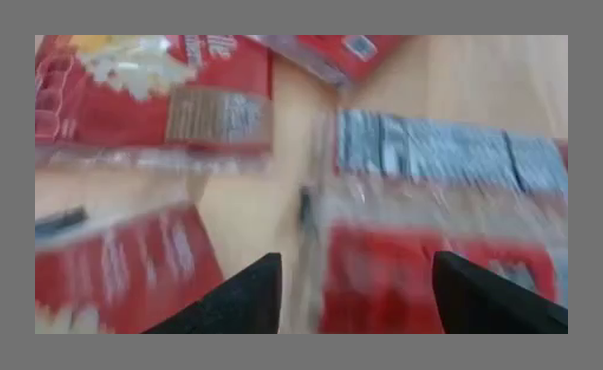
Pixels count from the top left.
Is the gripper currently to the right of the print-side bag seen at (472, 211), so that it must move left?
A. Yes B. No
B.
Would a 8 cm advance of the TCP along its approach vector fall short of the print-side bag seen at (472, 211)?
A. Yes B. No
B.
